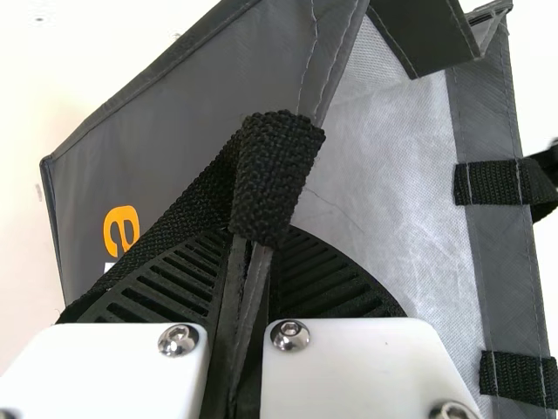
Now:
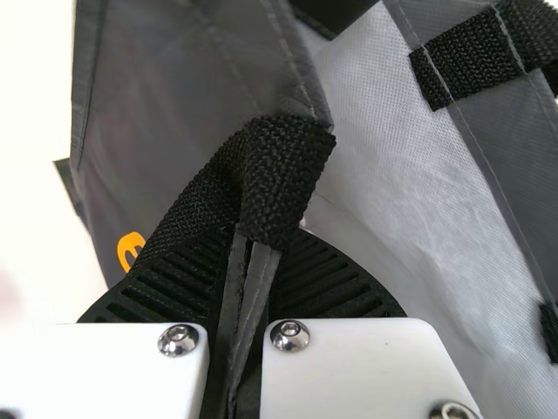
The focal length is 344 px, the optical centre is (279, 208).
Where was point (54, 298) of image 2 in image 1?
out of view
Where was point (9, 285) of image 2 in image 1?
out of view
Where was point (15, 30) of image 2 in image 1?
out of view
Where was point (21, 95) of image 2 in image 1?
out of view
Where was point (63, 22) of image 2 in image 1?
out of view
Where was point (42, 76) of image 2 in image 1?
out of view
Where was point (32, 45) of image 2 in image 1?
out of view
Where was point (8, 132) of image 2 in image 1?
out of view
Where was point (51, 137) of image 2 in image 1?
out of view
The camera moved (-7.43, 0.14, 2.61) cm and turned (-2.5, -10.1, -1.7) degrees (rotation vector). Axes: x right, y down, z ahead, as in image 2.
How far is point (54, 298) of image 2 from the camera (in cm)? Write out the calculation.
Same point in image 1: out of view, so can't triangulate
Depth by eye ≈ 37.1 cm
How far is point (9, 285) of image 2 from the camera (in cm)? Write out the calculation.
Same point in image 1: out of view, so can't triangulate
Depth by eye ≈ 35.6 cm
